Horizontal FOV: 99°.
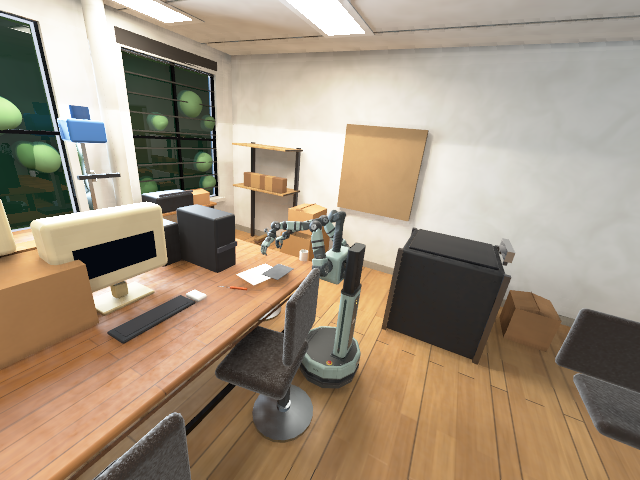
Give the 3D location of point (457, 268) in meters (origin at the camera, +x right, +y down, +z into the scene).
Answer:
(1.251, 0.259, 2.491)

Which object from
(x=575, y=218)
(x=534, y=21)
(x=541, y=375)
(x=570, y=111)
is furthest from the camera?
(x=575, y=218)

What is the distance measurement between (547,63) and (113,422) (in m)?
4.432

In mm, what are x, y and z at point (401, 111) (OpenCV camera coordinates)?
(1065, -1680, 3577)

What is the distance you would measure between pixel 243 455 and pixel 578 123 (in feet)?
13.916

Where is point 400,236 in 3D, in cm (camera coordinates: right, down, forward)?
(119.0, -5.2, 404.4)

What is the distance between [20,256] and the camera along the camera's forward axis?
139.0 cm

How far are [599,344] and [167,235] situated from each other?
117.37 inches

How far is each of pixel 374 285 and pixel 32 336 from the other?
11.030ft

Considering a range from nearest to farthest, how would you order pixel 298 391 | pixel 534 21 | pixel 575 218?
pixel 298 391 < pixel 534 21 < pixel 575 218

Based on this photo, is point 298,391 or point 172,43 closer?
point 298,391

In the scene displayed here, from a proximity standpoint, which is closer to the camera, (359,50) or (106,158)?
(106,158)

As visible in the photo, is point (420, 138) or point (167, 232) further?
point (420, 138)

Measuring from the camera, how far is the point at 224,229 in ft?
7.160

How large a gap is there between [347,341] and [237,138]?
4.140 metres

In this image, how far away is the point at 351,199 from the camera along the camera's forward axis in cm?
414.6

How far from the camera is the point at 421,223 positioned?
151.83 inches

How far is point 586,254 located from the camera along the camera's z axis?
123.06 inches

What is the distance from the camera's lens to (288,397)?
6.411 feet

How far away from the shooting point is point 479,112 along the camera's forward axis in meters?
3.208

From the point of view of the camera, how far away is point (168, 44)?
140.92 inches

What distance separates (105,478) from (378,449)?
1.704 metres

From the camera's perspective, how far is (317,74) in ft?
12.912
